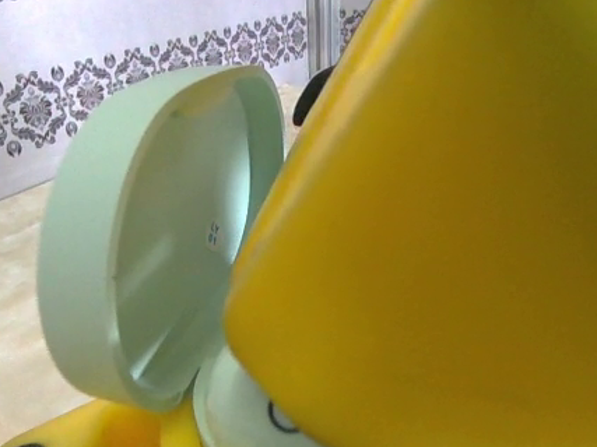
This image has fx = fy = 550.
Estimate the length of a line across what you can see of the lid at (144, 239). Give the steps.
Actual size: about 3.9 cm
Edge pixels: (93, 394), (203, 67)
Apparent size = sqrt((203 - 93)^2 + (394 - 67)^2) = 345 px
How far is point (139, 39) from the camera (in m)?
0.592
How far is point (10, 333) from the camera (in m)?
0.337
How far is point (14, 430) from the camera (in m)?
0.273
